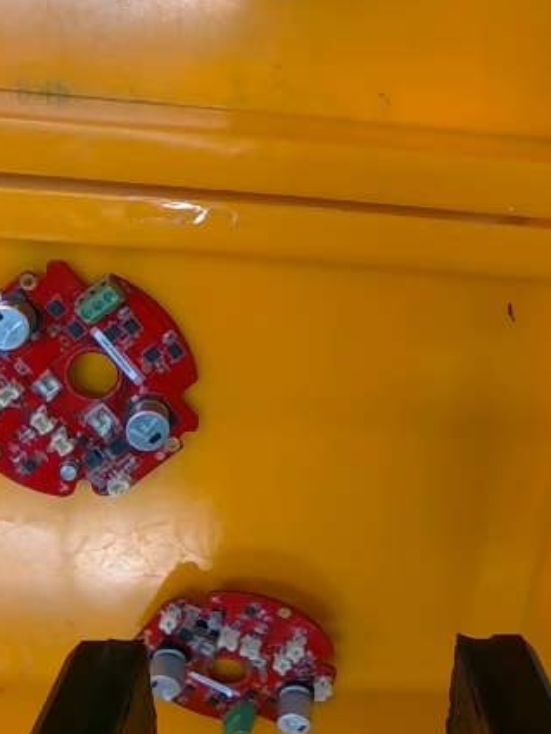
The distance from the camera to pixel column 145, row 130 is 7.2 inches.
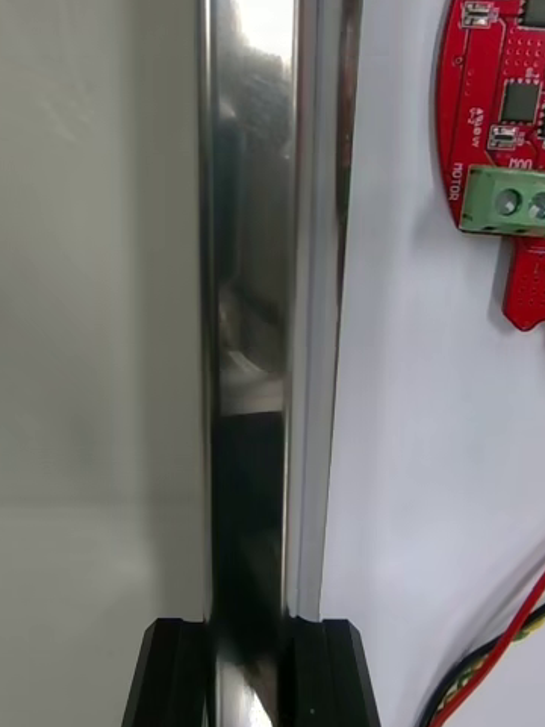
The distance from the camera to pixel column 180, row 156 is 3.7 inches.
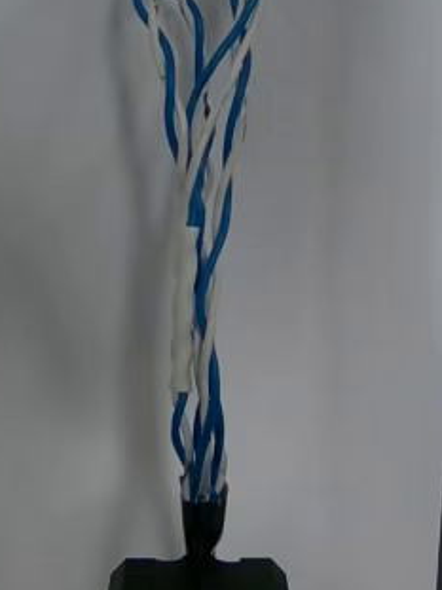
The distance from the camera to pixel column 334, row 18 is 4.3 inches.
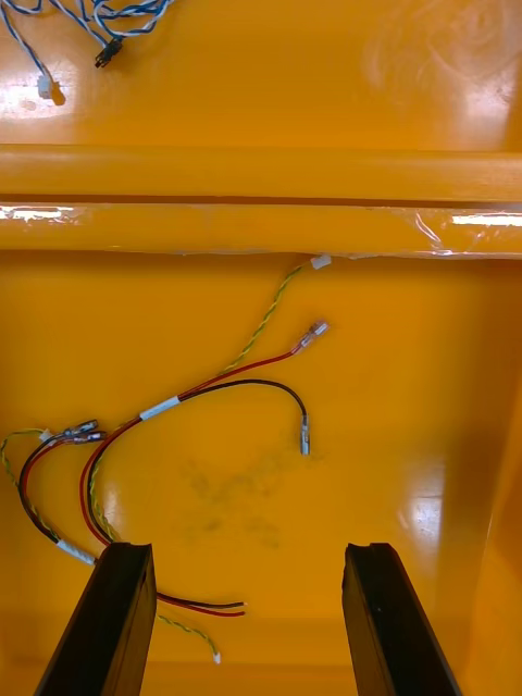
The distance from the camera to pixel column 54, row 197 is 5.5 inches.
